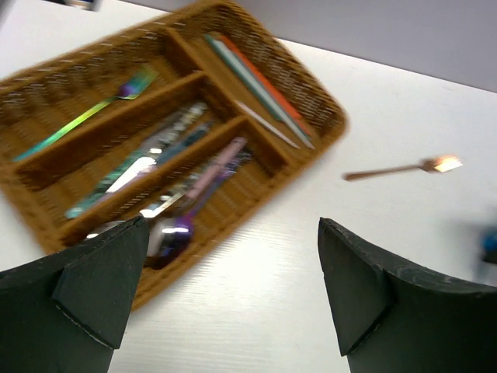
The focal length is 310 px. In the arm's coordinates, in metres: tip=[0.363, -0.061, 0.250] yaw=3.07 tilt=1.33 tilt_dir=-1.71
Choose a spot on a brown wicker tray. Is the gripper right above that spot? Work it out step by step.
Brown wicker tray: at (47, 95)
Spot straight below the gripper: (187, 285)
Gap right in the picture: about -0.194 m
Gap up in the picture: about 0.218 m
Picture right, in the arm's axes = (cos(yaw), sin(yaw)) = (cos(3.07), sin(3.07)) = (-0.997, 0.072)
Picture up, in the arm's axes = (-sin(yaw), cos(yaw)) = (-0.072, -0.997)
Move = gap right * picture right + gap up * picture up = -0.194 * (-0.997, 0.072) + 0.218 * (-0.072, -0.997) = (0.178, -0.231) m
Goal = tip + move = (0.363, -0.061) + (0.178, -0.231) = (0.541, -0.292) m
Length of the move = sqrt(0.178^2 + (-0.231)^2) = 0.292 m
Lined up (within 0.02 m)? 0.292 >= 0.02, so no
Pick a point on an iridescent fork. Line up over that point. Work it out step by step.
Iridescent fork: at (140, 81)
Spot straight below the gripper: (187, 285)
Gap right in the picture: about -0.090 m
Gap up in the picture: about 0.278 m
Picture right, in the arm's axes = (cos(yaw), sin(yaw)) = (cos(3.07), sin(3.07)) = (-0.997, 0.072)
Picture up, in the arm's axes = (-sin(yaw), cos(yaw)) = (-0.072, -0.997)
Move = gap right * picture right + gap up * picture up = -0.090 * (-0.997, 0.072) + 0.278 * (-0.072, -0.997) = (0.070, -0.284) m
Goal = tip + move = (0.363, -0.061) + (0.070, -0.284) = (0.433, -0.345) m
Length of the move = sqrt(0.070^2 + (-0.284)^2) = 0.292 m
Lined up before moving (within 0.02 m)? 0.292 >= 0.02, so no
